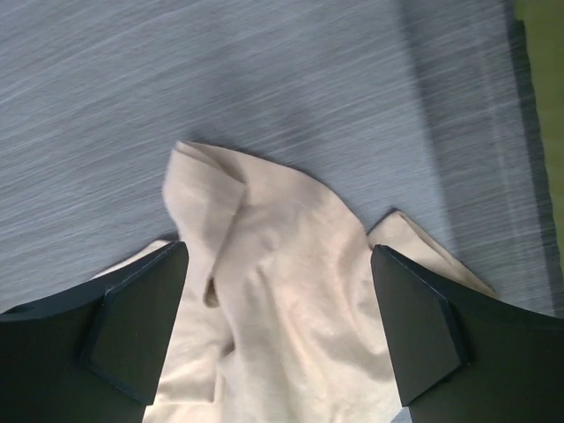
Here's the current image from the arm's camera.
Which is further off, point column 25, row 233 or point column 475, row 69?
point column 25, row 233

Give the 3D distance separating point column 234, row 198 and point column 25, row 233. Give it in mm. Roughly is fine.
183 millimetres

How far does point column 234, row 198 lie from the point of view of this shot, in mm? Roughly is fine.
257 millimetres

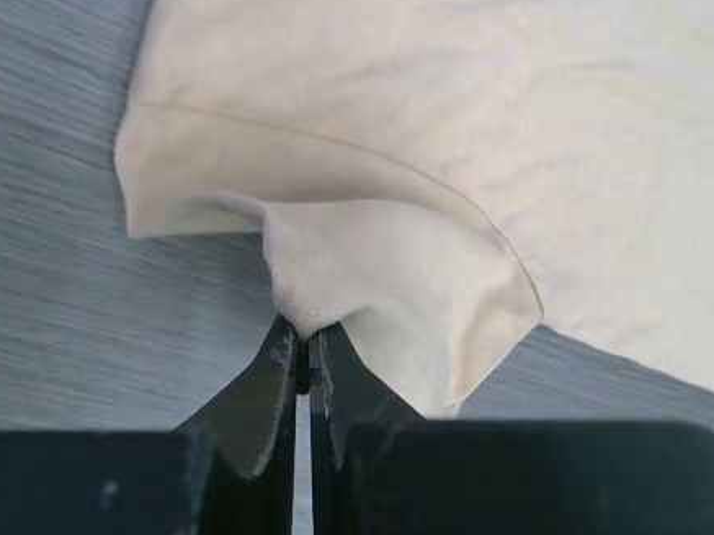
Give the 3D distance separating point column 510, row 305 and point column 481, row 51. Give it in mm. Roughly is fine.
110 millimetres

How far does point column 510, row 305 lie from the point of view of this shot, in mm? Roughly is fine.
285 millimetres

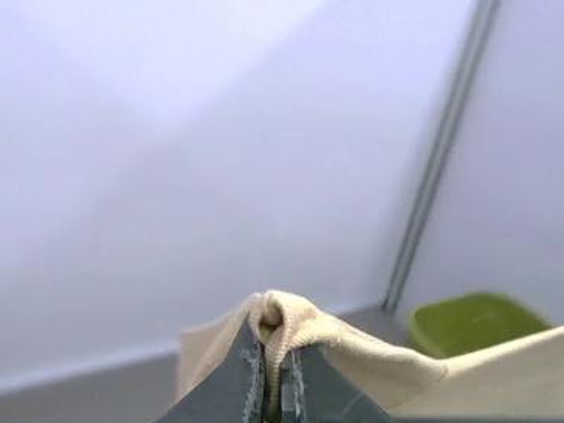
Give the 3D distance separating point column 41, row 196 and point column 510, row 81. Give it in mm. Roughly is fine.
772 millimetres

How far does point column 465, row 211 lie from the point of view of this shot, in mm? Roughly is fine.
1156 millimetres

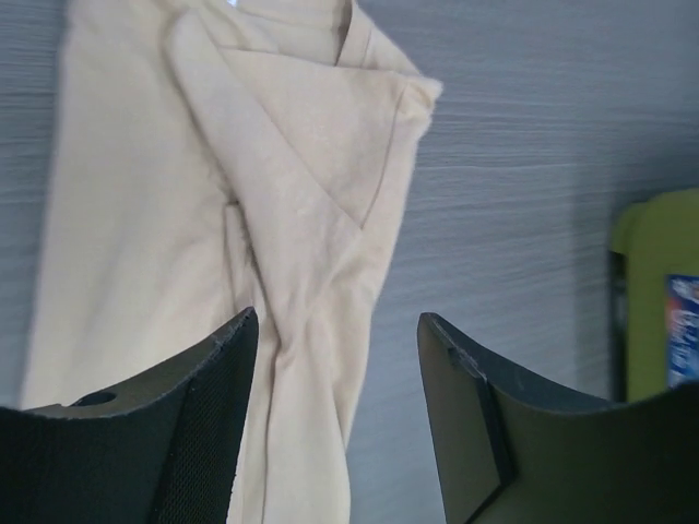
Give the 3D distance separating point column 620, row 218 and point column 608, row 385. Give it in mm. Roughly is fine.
195 millimetres

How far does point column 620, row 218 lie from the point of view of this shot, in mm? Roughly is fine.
470 millimetres

